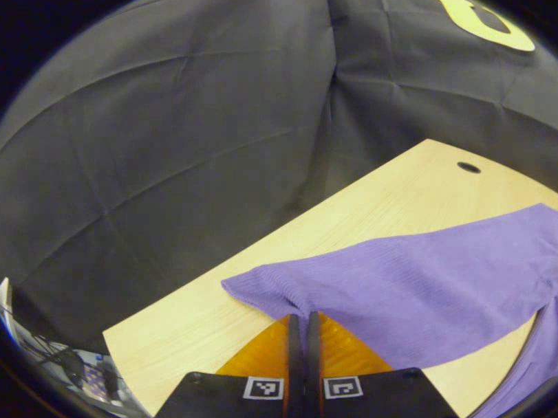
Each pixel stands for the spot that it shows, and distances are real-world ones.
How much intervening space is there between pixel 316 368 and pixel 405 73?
2.935 feet

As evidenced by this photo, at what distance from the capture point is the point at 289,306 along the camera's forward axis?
15.6cm

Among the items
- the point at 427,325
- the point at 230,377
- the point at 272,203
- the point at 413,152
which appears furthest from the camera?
the point at 272,203

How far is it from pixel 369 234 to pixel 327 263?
0.257ft

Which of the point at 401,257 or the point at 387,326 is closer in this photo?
the point at 387,326

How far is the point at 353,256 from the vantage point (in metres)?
0.199

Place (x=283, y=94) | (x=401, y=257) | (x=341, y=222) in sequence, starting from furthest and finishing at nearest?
(x=283, y=94), (x=341, y=222), (x=401, y=257)

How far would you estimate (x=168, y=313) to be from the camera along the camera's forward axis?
17.4 centimetres

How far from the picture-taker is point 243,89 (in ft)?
2.128

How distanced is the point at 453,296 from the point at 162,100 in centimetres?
78.7

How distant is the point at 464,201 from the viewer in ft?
0.880

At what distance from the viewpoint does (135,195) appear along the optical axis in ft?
1.896

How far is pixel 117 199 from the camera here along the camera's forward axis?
1.782ft

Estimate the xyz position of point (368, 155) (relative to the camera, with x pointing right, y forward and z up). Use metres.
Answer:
(0.384, 0.881, 0.276)

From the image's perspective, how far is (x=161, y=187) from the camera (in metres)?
0.625

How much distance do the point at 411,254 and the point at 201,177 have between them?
2.194ft

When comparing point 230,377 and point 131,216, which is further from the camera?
point 131,216

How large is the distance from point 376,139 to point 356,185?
612mm

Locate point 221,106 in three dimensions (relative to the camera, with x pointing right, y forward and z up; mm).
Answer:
(-198, 639, 383)

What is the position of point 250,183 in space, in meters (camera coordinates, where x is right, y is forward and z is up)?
(-0.108, 0.828, 0.112)

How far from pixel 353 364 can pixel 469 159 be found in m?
0.643

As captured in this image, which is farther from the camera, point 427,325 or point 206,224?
point 206,224

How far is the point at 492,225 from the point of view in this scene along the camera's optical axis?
0.624 feet
